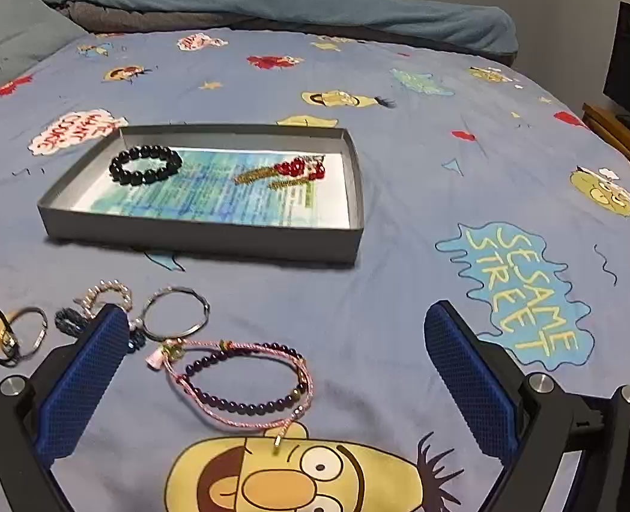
1. Estimate the camera's range to the blue cartoon sheet @ x=398, y=293. (in centimetres)
27.7 centimeters
2. Estimate the camera's range to the rolled blanket @ x=278, y=14. (in centimetres)
101.6 centimeters
3. Estimate the camera's range to the grey tray @ x=62, y=215. (in centimetres)
26.9 centimeters
4. Estimate the camera's range to the spot at pixel x=194, y=51. (in centimetres)
80.3 centimeters
5. Estimate the camera's range to the spot at pixel x=316, y=77. (in centimetres)
68.3 centimeters
6. Estimate the camera's range to the spot at pixel x=184, y=8. (in centimetres)
97.8 centimeters
7. Please report the distance between the lens and the spot at pixel x=95, y=22. (in centimetres)
95.9 centimeters
